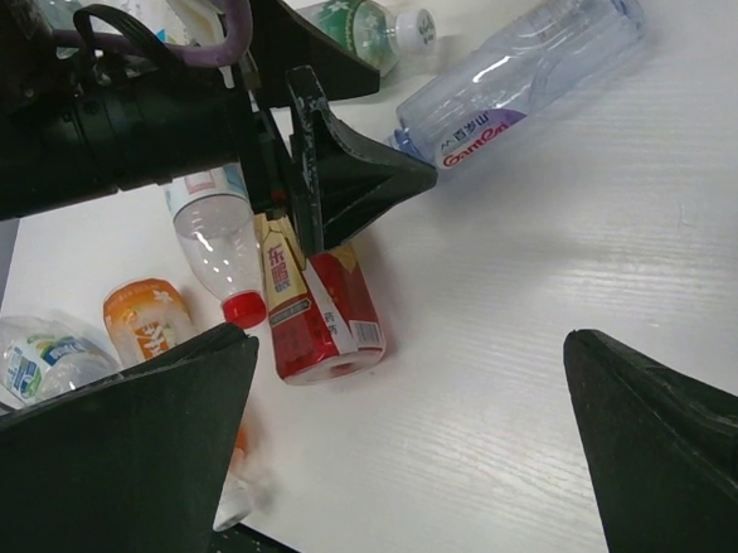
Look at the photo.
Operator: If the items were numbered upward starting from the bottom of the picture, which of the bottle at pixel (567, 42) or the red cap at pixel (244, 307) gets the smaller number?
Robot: the red cap
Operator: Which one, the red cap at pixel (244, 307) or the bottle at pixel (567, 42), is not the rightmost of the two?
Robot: the red cap
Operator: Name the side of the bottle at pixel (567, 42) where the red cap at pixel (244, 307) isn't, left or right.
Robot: right
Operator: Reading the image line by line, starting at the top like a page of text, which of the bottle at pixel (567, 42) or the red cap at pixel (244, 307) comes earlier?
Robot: the bottle
